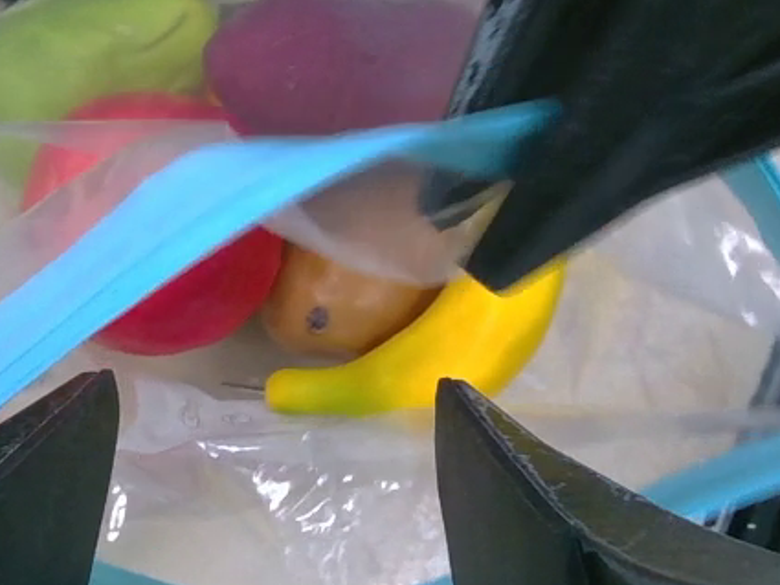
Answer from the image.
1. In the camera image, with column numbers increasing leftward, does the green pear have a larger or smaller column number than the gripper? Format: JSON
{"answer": "larger"}
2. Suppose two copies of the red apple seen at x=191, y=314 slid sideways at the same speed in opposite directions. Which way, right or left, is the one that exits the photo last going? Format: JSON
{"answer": "right"}
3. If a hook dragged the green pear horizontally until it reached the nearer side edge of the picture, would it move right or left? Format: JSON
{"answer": "left"}
